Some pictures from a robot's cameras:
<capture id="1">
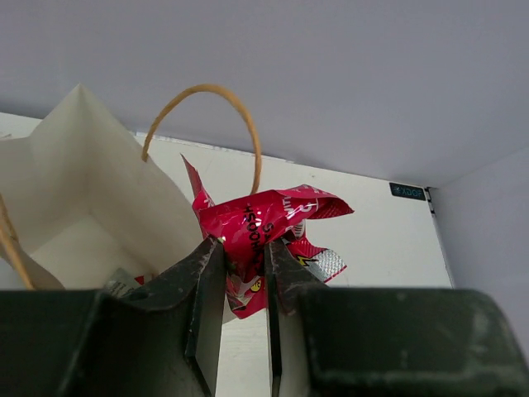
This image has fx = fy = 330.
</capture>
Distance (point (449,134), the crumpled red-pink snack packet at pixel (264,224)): 23.3 inches
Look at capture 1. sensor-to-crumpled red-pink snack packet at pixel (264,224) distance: 5.2 inches
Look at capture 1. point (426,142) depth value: 24.2 inches
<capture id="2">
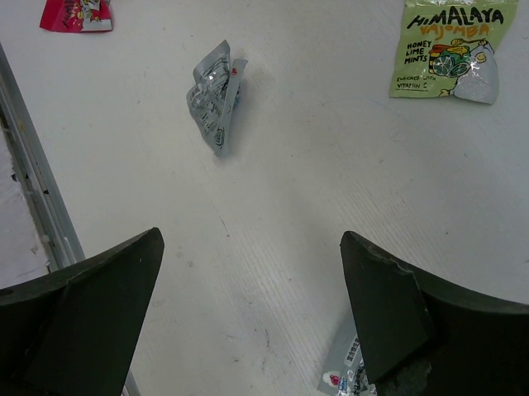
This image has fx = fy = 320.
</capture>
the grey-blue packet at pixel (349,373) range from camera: 10.5 inches
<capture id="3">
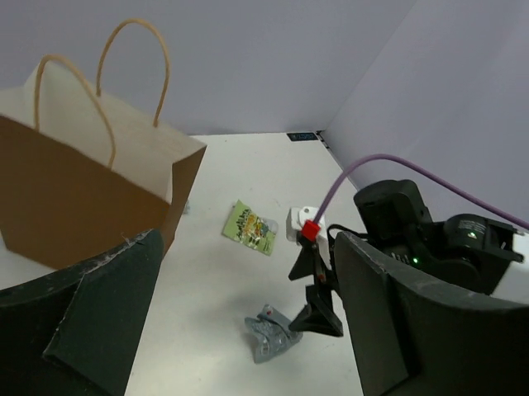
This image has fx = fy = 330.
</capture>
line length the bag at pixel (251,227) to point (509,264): 17.3 inches
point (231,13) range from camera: 23.2 inches
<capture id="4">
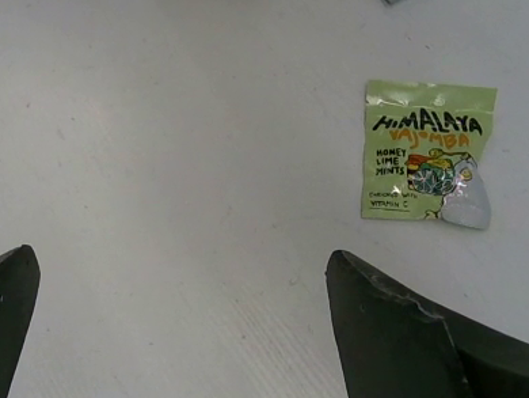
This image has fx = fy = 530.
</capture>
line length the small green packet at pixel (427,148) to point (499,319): 4.8 inches
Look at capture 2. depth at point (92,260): 4.1 inches
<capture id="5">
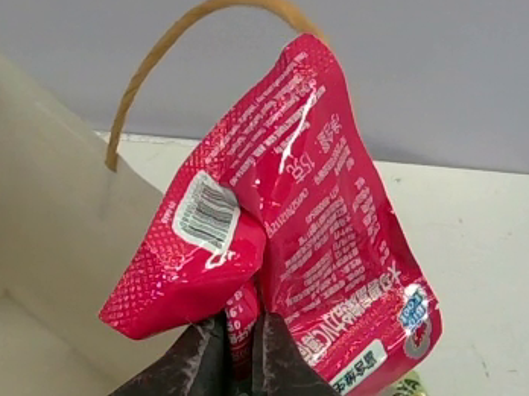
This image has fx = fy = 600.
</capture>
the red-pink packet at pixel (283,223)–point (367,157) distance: 1.2 inches
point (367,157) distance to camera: 5.7 inches
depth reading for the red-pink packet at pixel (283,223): 5.1 inches
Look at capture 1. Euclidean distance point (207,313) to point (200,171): 18.9 inches
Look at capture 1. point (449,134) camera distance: 23.3 inches
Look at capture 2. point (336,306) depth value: 11.1 inches
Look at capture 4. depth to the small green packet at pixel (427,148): 15.3 inches
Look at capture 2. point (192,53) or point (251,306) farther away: point (192,53)
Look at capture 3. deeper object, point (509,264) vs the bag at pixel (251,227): the bag at pixel (251,227)
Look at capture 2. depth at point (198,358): 12.0 inches
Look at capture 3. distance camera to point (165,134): 15.0 inches
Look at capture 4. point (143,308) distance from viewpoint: 13.4 inches
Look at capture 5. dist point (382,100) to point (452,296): 8.0 inches
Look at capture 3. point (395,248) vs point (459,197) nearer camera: point (395,248)
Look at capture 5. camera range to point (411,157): 25.9 inches
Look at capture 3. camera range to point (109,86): 23.7 inches
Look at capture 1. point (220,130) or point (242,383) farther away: point (220,130)
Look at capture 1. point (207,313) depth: 3.5 inches
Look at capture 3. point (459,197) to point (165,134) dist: 26.7 inches
